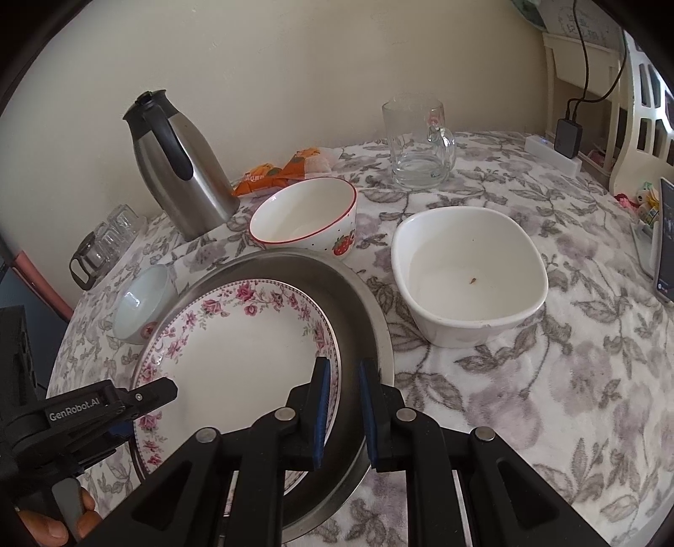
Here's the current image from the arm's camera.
From where the camera sits, does the spot at pixel (347, 492) lie nearer than the spot at pixel (509, 355)? True or false?
True.
Which of the white oval dish at pixel (468, 274) or the spot at pixel (420, 369) is the shorter distance from the camera? Use a full sentence.
Comparing the white oval dish at pixel (468, 274) with the spot at pixel (420, 369), the nearer to the camera is the spot at pixel (420, 369).
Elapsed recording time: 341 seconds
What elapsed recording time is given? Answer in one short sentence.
The elapsed recording time is 341 seconds.
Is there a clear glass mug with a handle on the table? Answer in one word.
Yes
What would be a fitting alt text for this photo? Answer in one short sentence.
A black gripper reaches over a table set with a plate, bowls, a glass mug and a metal flask.
Does the camera see the thermos at pixel (177, 164) at a greater distance than the spot at pixel (477, 243)? True or false?
True.
If I'm looking through this camera, how far away is the strawberry bowl at pixel (306, 217)? Roughly is fine. Use a full sentence.
The camera sees the strawberry bowl at pixel (306, 217) at a depth of 30 centimetres.
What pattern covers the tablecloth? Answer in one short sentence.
The tablecloth has a pattern of grey flowers and leaves.
